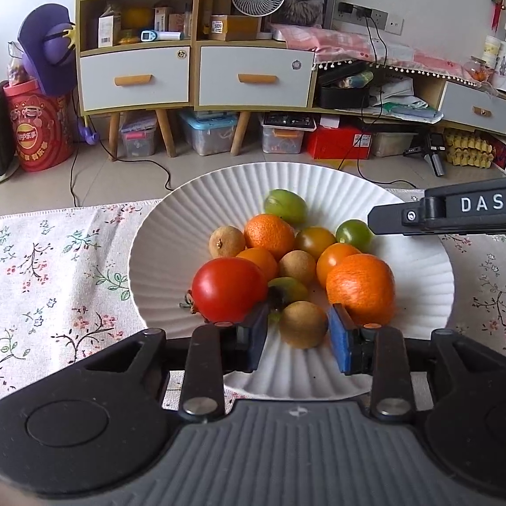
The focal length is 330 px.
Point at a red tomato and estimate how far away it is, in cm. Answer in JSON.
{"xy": [229, 288], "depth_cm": 15.9}
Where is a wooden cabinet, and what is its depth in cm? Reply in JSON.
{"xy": [193, 45], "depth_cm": 81.8}
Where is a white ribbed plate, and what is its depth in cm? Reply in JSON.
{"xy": [413, 251], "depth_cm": 22.4}
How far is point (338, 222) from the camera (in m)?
0.263
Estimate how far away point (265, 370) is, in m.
0.147
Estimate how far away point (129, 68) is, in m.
0.802
